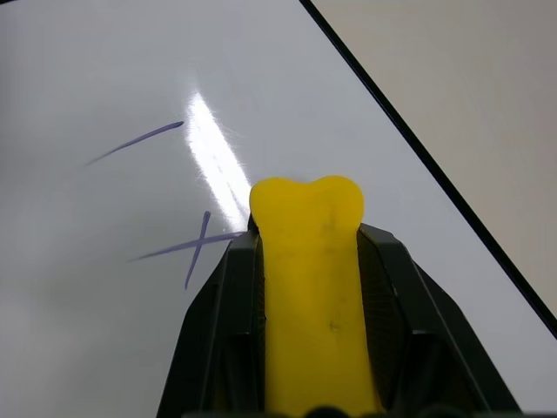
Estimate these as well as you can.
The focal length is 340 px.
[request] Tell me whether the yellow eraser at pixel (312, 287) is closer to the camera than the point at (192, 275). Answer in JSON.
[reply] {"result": true}
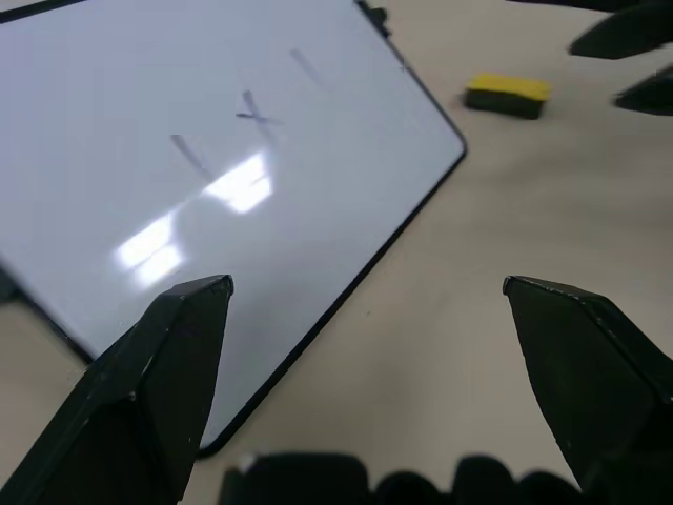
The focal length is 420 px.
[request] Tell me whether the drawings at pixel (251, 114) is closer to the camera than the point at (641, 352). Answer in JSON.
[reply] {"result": false}
